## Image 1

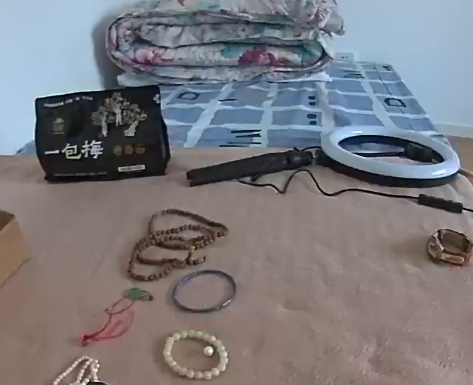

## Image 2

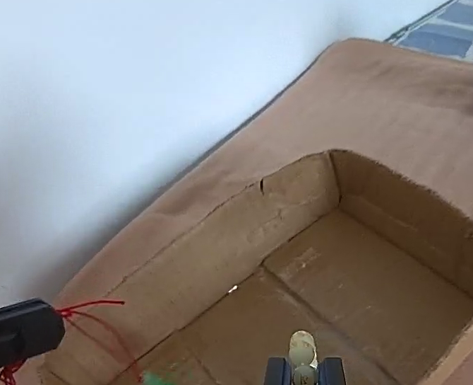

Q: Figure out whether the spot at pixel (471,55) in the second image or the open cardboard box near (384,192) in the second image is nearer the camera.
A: the open cardboard box near (384,192) in the second image
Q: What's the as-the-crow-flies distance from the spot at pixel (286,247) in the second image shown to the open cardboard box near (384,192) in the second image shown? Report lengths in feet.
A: 0.3 feet
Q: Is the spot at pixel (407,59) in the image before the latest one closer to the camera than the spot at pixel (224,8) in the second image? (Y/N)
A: N
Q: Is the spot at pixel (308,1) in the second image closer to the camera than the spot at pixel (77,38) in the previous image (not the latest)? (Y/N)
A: Y
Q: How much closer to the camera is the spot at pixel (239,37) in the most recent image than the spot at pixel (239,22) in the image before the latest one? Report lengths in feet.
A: 2.6 feet
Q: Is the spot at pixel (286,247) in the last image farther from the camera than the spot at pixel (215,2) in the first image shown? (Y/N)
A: N
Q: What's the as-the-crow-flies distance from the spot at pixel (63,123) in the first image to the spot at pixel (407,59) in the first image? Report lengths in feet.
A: 4.8 feet
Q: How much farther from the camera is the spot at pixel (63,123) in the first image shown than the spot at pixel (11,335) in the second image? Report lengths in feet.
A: 1.9 feet
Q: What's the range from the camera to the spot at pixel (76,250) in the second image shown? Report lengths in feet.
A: 1.4 feet
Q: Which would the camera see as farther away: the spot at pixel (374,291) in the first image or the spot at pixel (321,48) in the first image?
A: the spot at pixel (321,48) in the first image
